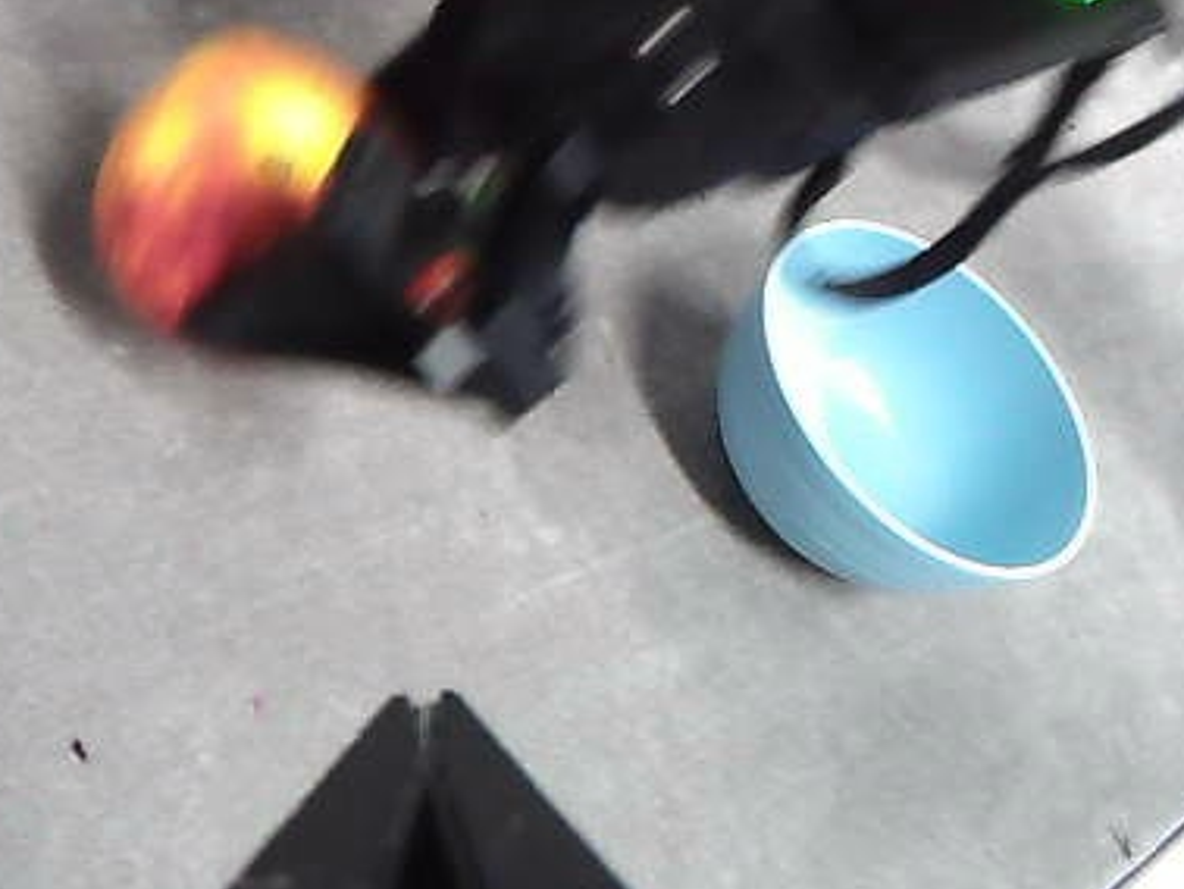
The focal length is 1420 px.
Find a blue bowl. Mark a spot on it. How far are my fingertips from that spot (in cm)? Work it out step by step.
Where the fingertips would meet: pixel (439, 731), depth ≈ 12.3 cm
Blue bowl: pixel (900, 433), depth ≈ 48.6 cm
Forward = object depth − fingertip depth = 48.6 − 12.3 = 36.3 cm
Right of the fingertips ≈ 16.0 cm
Down from the fingertips ≈ -1.5 cm
Total distance = √(forward² + right² + down²) = √(36.3² + 16.0² + (-1.5)²) = 39.7 cm
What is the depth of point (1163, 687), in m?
0.50
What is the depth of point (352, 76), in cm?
46.6
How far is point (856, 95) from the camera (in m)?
0.28
